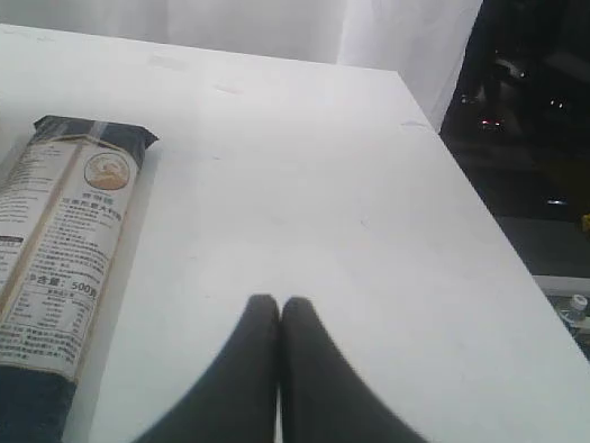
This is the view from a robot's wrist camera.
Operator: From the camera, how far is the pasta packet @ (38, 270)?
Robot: 31.4 cm
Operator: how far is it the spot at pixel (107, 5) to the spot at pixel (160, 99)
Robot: 22.0 cm
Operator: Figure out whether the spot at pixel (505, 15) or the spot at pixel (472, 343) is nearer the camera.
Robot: the spot at pixel (472, 343)
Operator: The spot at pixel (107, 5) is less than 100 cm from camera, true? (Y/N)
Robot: Y
